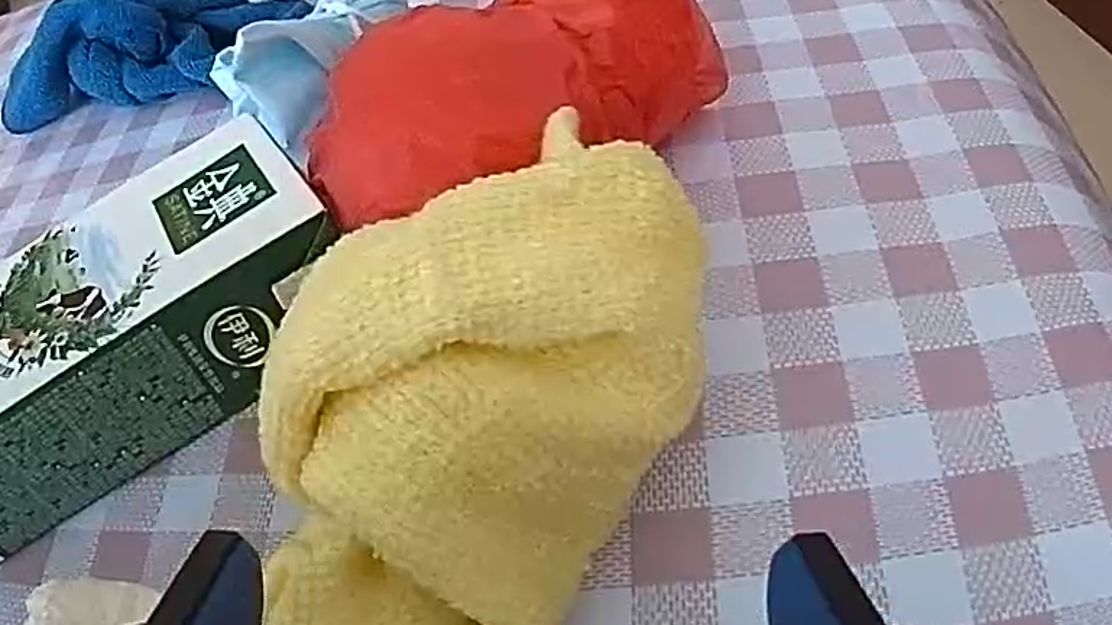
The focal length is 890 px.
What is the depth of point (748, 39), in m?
0.245
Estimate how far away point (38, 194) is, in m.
0.288
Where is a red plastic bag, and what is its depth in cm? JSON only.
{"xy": [441, 94], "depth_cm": 17.1}
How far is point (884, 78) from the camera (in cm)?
22.0
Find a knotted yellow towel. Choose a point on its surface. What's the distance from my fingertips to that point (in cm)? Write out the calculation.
Where the fingertips would meet: pixel (518, 555), depth ≈ 12.9 cm
Knotted yellow towel: pixel (482, 368), depth ≈ 12.6 cm
Ahead = object depth - fingertip depth = 12.6 - 12.9 = -0.3 cm
Right of the fingertips ≈ -0.5 cm
Down from the fingertips ≈ -2.8 cm
Straight-line distance = sqrt(ahead^2 + right^2 + down^2) = sqrt((-0.3)^2 + (-0.5)^2 + (-2.8)^2) = 2.9 cm
